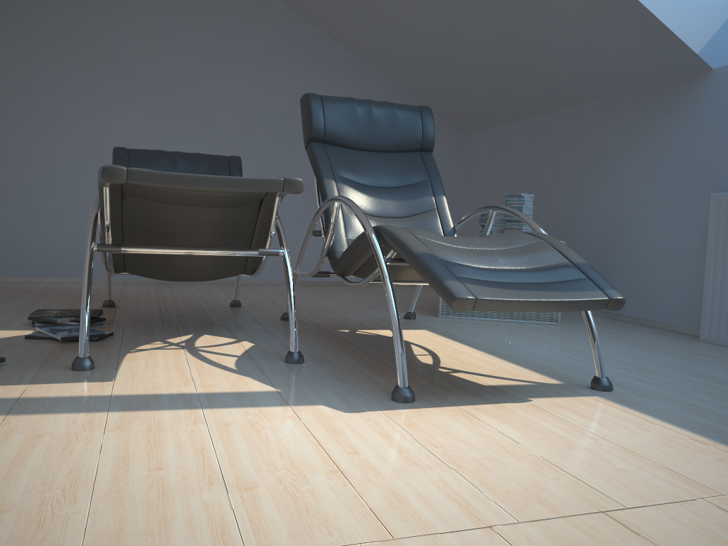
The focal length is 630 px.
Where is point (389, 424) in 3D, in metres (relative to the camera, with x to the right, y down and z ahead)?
(0.07, 0.41, 1.73)

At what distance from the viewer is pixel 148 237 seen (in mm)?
2683

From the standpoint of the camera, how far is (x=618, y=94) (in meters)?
4.22

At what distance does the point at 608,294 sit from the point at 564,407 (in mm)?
388

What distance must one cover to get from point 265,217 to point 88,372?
0.96 metres

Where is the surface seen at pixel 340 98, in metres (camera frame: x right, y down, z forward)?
(-0.12, -0.94, 3.39)

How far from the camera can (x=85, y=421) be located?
164 cm

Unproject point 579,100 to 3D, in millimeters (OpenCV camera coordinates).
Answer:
(1552, -1244, 4549)

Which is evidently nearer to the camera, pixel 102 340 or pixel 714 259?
pixel 102 340

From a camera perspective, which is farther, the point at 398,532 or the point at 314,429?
the point at 314,429

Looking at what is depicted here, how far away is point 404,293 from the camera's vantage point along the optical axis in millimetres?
5451

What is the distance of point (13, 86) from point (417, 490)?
16.4 feet

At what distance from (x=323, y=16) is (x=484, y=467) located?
4.78 m

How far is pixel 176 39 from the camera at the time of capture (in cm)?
530

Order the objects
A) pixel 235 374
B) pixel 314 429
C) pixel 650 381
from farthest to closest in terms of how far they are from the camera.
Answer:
1. pixel 650 381
2. pixel 235 374
3. pixel 314 429

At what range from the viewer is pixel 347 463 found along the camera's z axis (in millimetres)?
1422

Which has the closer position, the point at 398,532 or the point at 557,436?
the point at 398,532

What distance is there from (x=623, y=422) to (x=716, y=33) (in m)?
2.72

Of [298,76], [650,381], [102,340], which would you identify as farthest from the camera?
[298,76]

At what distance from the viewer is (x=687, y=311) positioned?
144 inches

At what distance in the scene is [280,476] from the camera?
1334mm

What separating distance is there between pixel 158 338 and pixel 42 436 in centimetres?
136

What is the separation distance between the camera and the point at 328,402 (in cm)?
193
